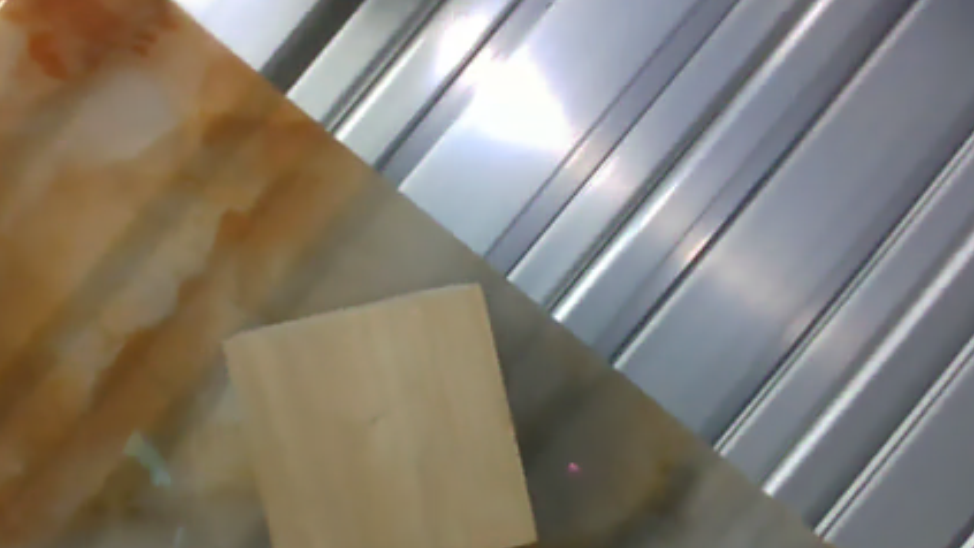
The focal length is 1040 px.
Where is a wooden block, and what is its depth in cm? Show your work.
Location: (376, 424)
Edges: (255, 470), (508, 409)
Apparent size = √((508 - 255)² + (470 - 409)²) = 260 px
Physical size ≈ 5.8 cm
Distance from the camera = focal length · physical size / apparent size = 1040 · 5.8 / 260 = 23.2 cm
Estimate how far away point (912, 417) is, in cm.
30.7
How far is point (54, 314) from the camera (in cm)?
28.1
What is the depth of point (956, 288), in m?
0.307
